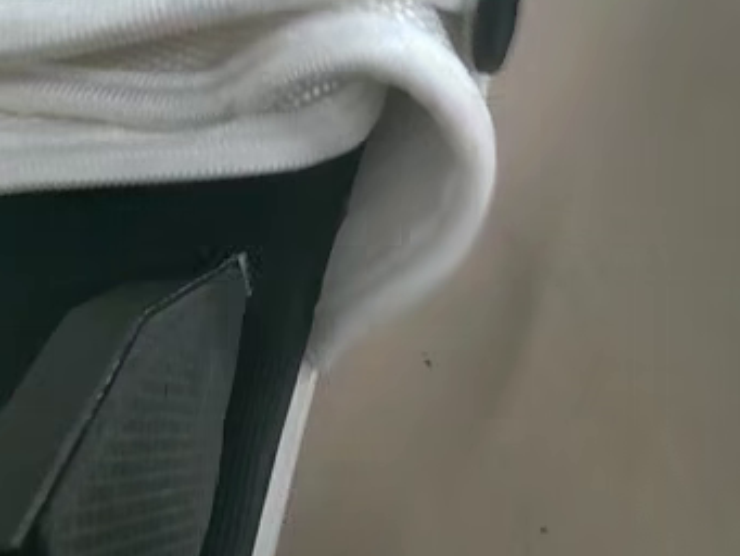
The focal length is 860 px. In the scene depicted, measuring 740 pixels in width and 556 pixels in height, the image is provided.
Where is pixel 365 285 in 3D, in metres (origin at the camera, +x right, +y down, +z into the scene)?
(0.000, 0.001, 0.098)

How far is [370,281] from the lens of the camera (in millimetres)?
98

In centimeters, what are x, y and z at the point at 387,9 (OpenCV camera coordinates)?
(0.2, -2.8, 8.7)

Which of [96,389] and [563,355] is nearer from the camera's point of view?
[96,389]

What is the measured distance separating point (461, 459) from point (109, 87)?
0.072 metres

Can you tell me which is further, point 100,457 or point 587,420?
point 587,420

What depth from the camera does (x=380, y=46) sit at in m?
0.084

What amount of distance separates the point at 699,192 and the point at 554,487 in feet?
0.269

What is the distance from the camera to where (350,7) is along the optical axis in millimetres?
87

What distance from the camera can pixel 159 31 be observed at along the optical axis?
92 mm

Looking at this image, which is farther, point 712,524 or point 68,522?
point 712,524

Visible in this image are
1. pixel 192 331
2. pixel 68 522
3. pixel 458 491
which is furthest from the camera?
pixel 458 491

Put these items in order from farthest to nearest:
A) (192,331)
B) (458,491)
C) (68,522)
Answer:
1. (458,491)
2. (192,331)
3. (68,522)

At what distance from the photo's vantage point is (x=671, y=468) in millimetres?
136

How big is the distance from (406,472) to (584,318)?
0.046 metres

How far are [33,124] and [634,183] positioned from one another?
0.119 m

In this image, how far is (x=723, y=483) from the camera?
13.6 cm

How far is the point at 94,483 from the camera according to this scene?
6.6cm

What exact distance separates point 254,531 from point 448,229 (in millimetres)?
41

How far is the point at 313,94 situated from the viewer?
9.1 cm

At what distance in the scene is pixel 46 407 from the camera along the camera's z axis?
0.223ft

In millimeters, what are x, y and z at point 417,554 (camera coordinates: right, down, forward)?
(7, 38, 119)

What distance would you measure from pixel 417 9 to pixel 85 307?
1.72 inches
